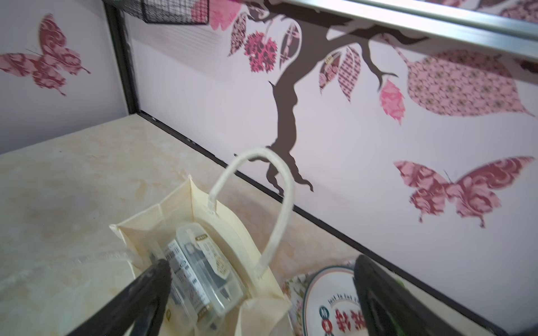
[request] Quick one: fingertip distance to the printed plate at (326,290) (centimetres)?
[reply] About 33.4 centimetres
